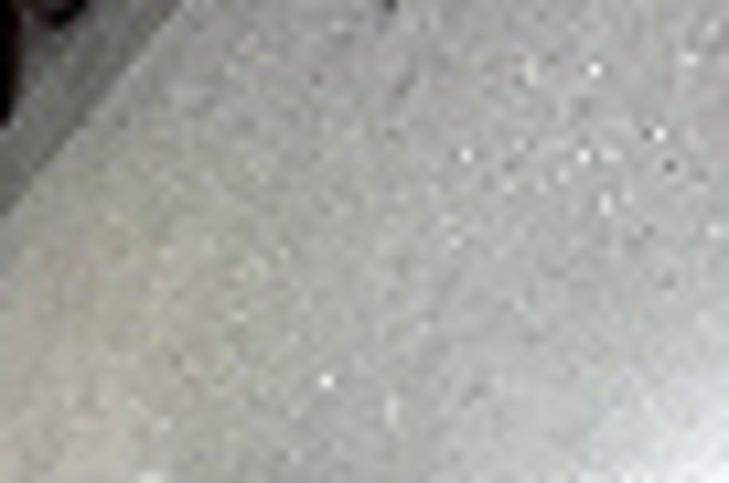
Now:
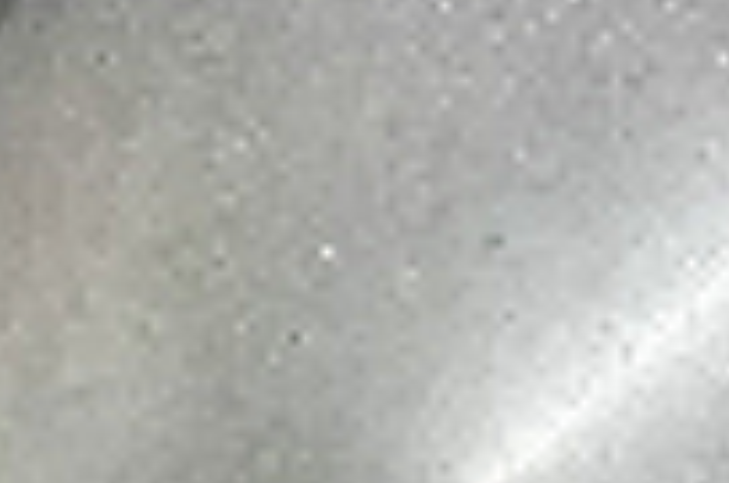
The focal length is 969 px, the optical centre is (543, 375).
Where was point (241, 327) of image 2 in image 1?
[232, 440]
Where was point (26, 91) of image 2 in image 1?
[83, 195]
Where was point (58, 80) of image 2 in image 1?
[113, 188]
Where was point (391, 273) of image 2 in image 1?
[379, 405]
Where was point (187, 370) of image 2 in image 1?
[175, 478]
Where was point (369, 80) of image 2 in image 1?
[388, 217]
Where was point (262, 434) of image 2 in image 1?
out of view
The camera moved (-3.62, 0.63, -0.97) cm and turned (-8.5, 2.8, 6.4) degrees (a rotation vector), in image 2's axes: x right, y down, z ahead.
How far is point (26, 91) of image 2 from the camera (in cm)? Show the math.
Same point in image 1: (83, 195)
Lens distortion: small
Without the rotation = (83, 195) rotated by (8.5, -2.8, -6.4) degrees = (-21, 94)
Parallax in x = -21 - 26 = -47 px
Pixels from centre = -21 - 543 = -564 px
Depth = (focal length * move right - pixels from centre * move ahead) / parallax = (969 * (-3.62) - (-564) * (-0.97)) / (-47) = (-3507.78 - 547.08) / (-47) = -4054.86 / (-47) = 86.3 cm
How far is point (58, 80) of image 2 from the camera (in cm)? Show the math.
Same point in image 1: (113, 188)
Lens distortion: small
Without the rotation = (113, 188) rotated by (8.5, -2.8, -6.4) degrees = (10, 83)
Parallax in x = 10 - 58 = -48 px
Pixels from centre = 10 - 543 = -533 px
Depth = (focal length * move right - pixels from centre * move ahead) / parallax = (969 * (-3.62) - (-533) * (-0.97)) / (-48) = (-3507.78 - 517.01) / (-48) = -4024.79 / (-48) = 83.8 cm
